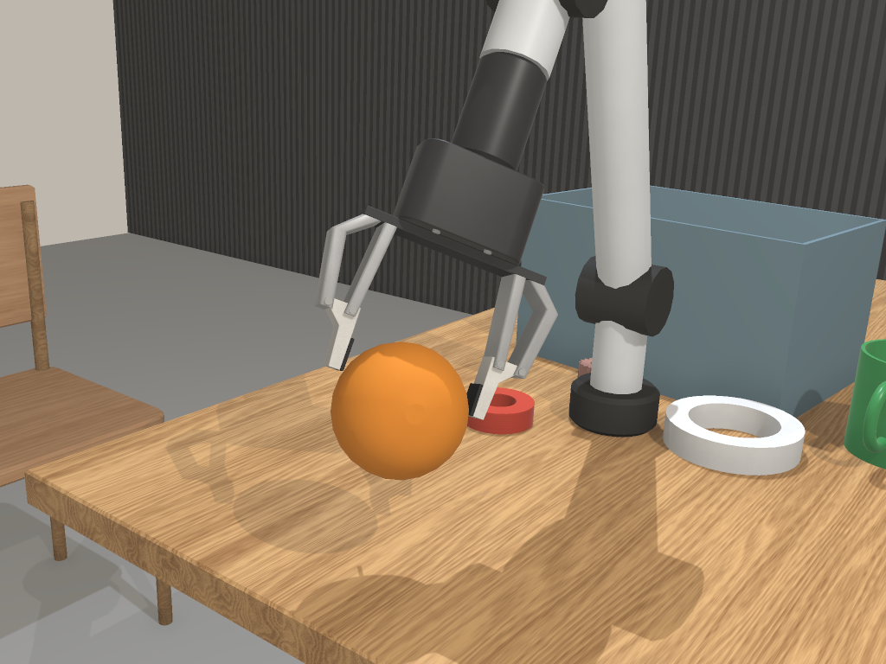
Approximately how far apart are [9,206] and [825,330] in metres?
1.582

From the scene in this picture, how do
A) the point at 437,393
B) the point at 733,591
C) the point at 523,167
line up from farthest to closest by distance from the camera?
the point at 523,167 → the point at 733,591 → the point at 437,393

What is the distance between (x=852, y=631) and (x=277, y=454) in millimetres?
430

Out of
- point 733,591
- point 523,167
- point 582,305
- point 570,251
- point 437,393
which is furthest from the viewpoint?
point 523,167

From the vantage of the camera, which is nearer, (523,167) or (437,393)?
(437,393)

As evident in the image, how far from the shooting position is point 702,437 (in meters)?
0.742

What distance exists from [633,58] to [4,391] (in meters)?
1.576

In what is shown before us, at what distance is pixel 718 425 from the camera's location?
82.3cm

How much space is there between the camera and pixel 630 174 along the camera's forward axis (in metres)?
0.714

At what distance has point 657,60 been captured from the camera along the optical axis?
11.110 feet

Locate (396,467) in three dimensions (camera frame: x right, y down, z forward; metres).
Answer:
(-0.026, 0.077, 0.520)

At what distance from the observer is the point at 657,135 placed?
3448 mm

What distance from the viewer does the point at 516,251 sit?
0.553 m

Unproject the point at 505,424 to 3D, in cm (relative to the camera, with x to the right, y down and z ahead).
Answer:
(5.4, 7.9, 78.9)

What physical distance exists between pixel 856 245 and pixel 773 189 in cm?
252.9

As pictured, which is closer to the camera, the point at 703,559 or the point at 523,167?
the point at 703,559

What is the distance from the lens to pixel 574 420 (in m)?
0.813

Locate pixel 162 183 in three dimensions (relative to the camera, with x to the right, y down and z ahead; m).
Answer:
(-1.616, -0.854, 5.282)

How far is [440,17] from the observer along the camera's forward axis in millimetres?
3908

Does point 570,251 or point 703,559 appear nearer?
point 703,559

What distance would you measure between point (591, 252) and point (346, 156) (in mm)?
3607

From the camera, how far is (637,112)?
0.692 m

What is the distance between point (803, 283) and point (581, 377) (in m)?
0.207
